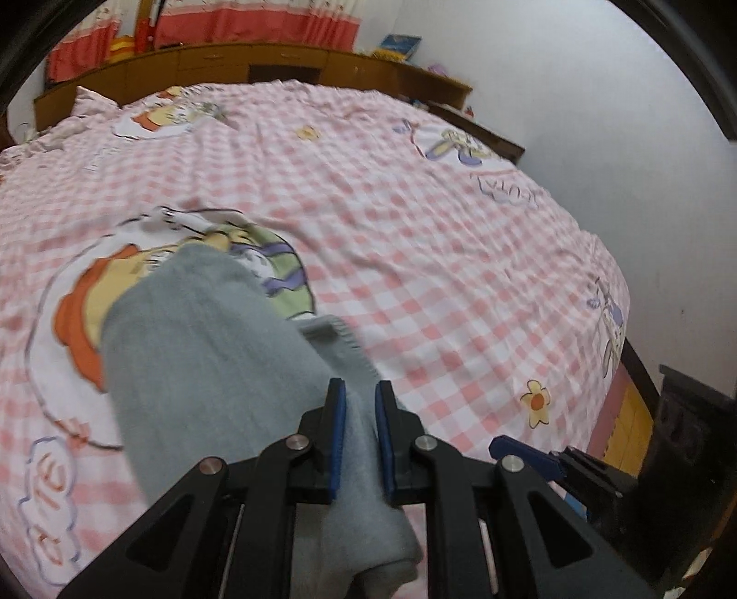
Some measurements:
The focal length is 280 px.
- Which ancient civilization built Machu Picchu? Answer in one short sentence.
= Machu Picchu was built by the Inca.
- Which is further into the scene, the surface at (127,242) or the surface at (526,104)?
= surface at (526,104)
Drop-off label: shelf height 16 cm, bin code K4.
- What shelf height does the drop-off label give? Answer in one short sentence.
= The label gives a shelf height of 16 cm.
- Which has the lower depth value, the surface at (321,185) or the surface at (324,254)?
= surface at (324,254)
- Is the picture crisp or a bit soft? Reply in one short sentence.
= The picture is a bit soft, with some blur in it.
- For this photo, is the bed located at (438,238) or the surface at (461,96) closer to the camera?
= bed located at (438,238)
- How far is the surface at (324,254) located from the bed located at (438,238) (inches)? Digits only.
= 6.6
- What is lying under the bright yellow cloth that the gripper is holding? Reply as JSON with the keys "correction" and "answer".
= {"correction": "The cloth at the gripper is grey, not bright yellow.", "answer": "a bed sheet with cartoon pictures"}
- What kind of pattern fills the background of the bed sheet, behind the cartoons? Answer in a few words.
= Pink and white checks
